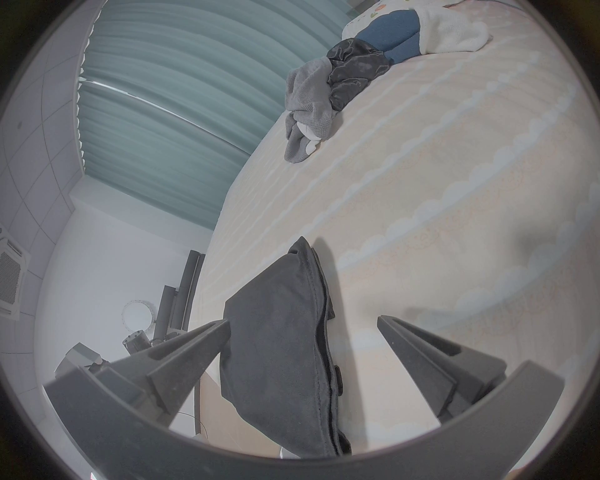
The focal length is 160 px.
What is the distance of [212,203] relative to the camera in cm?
207.4

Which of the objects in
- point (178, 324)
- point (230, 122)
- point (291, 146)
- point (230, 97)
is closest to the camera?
point (291, 146)

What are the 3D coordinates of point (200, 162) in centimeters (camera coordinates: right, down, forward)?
(-111.7, -87.8, 153.6)

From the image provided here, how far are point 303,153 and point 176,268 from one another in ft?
9.339

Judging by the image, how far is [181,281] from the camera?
2000 mm

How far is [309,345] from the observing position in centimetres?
13.7

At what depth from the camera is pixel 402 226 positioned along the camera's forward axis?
0.125m

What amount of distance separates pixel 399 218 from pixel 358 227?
0.043m

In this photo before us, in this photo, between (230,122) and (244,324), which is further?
(230,122)

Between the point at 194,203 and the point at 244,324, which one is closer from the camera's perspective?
the point at 244,324

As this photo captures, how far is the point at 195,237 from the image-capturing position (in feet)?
7.663

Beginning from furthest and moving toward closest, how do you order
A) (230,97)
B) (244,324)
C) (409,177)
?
(230,97)
(244,324)
(409,177)

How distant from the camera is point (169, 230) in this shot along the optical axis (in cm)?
207.6

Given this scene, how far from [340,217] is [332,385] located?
16.8 cm

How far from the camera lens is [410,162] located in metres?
0.134

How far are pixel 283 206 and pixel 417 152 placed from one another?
0.813 feet

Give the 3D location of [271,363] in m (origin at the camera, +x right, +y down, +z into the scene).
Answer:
(-0.033, 0.147, 0.164)

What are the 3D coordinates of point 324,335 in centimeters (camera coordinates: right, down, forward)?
(2.2, 8.4, 13.1)

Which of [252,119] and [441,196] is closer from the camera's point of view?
[441,196]

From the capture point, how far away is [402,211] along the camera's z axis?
0.129 m

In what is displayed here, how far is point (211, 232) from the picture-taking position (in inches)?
99.73

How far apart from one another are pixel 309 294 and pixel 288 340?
0.191 feet

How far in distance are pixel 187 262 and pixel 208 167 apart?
4.731 ft
